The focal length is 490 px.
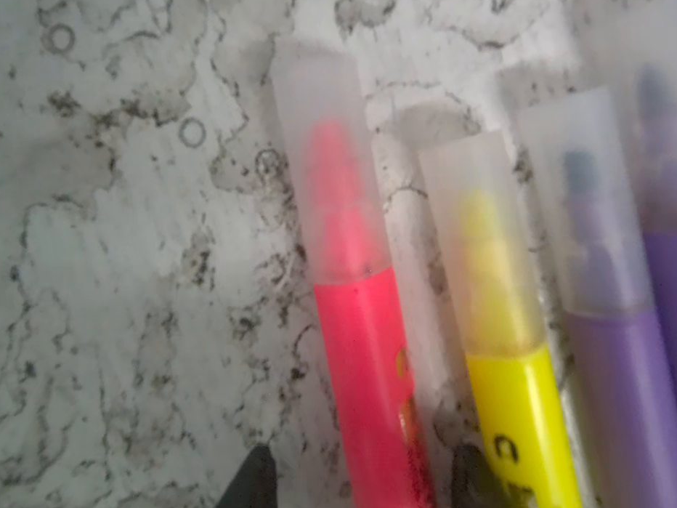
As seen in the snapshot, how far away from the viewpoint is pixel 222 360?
0.101 m

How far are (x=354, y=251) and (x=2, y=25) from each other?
8.0cm

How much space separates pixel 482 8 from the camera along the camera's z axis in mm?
86

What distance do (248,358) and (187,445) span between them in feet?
0.069

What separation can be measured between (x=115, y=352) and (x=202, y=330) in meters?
0.018

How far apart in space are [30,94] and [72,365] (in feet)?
0.167

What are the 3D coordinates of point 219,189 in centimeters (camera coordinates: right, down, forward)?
(-2.3, -1.2, 9.5)

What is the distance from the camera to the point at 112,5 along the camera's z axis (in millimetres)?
91

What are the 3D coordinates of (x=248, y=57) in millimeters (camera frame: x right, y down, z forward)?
(-17, -36, 91)

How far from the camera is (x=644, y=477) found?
0.088 meters

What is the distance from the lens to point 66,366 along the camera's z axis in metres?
0.104

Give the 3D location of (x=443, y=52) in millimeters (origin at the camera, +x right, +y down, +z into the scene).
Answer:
(20, -36, 88)

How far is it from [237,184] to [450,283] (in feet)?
0.146

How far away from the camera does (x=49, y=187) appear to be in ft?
0.321

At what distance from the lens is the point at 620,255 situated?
0.084 m

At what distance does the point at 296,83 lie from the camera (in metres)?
0.090

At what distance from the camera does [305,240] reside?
0.302 ft
